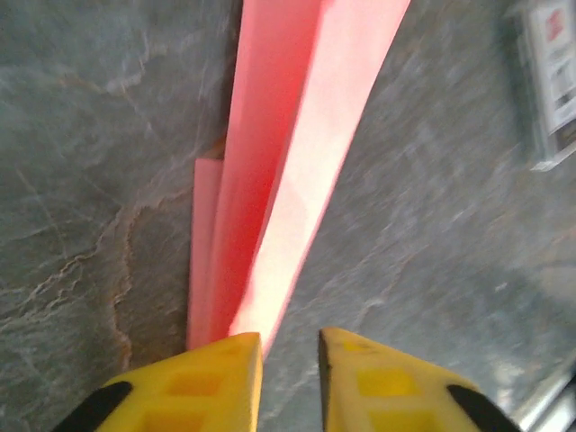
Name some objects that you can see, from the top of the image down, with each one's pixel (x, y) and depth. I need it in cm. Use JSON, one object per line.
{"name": "white rectangular box", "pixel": [541, 39], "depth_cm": 18.5}
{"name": "pink folded paper", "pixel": [307, 70], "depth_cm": 11.3}

